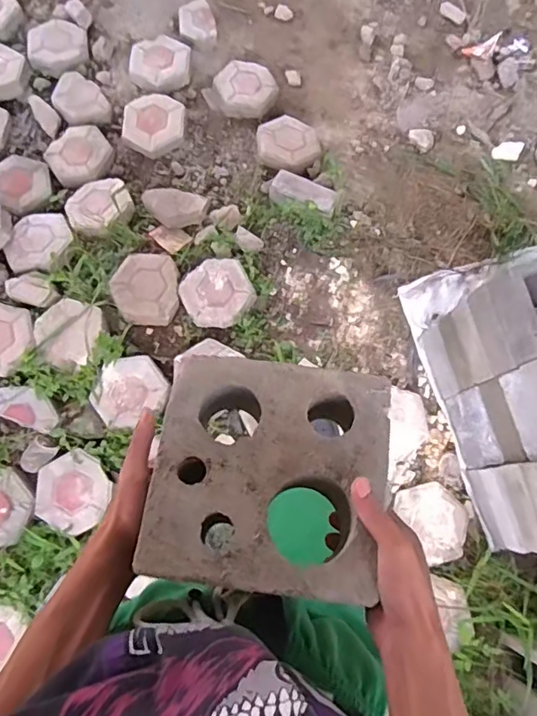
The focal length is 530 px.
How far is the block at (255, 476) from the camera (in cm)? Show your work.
Endpoints: (153, 465), (389, 494)
Physical size ~ 21.3 cm
Size in the image = sqrt((389 - 153)**2 + (494 - 465)**2) = 238 px
Depth = focal length * physical size / size in the image = 530 * 21.3 / 238 = 47.4 cm
